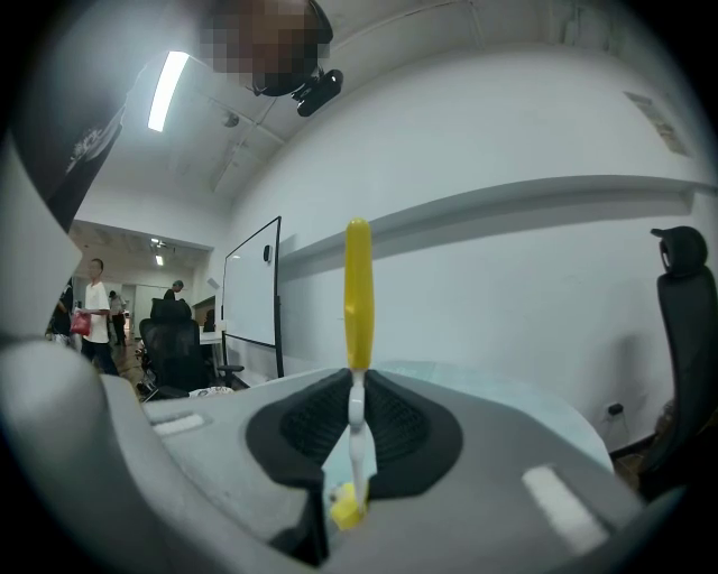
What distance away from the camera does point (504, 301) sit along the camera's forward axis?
2.147 ft

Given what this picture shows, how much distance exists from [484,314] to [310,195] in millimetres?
1444

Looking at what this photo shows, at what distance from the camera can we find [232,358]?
2290mm

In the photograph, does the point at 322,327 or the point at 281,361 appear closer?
the point at 281,361

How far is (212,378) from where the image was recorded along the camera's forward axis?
2103 millimetres

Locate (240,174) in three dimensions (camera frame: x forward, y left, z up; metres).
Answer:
(2.066, 1.894, 1.760)

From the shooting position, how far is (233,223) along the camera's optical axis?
233.5 centimetres

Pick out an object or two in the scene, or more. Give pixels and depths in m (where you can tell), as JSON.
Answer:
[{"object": "brush", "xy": [357, 293]}, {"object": "whiteboard", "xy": [252, 293], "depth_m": 1.286}]

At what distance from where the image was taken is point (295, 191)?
4.557 ft

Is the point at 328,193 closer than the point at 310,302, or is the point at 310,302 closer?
the point at 328,193

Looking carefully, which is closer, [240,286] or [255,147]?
[240,286]

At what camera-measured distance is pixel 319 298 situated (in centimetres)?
130.9

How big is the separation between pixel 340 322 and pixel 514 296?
3.414 ft

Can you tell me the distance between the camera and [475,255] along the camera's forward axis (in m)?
0.76

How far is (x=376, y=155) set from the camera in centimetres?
95.2

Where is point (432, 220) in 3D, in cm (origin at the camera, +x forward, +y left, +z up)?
(89.5, -41.6, 37.3)

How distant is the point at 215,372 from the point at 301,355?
234.4 centimetres

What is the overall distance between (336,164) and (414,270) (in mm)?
1014
